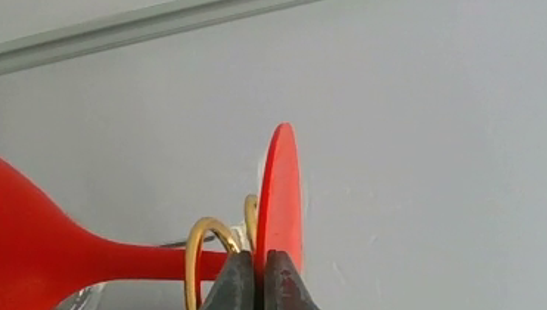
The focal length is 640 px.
distance point (332, 241) and point (53, 21)
Give it in cm. Somewhere around 37.3cm.
I'm checking: point (53, 21) further than 33cm from the camera? True or false? true
Which would the camera see as farther away: point (146, 173) or point (14, 200)? Looks like point (146, 173).
At what distance from the camera does point (332, 241) appear? Give it in cm. Depth: 69.9cm.
Taking depth into account, what's the distance between point (246, 130) and point (146, 173)? Give it in cm. Roughly 12.3cm in a straight line.
Give me the range from the camera to point (448, 282). Give it in cm. It's about 68.8cm away.
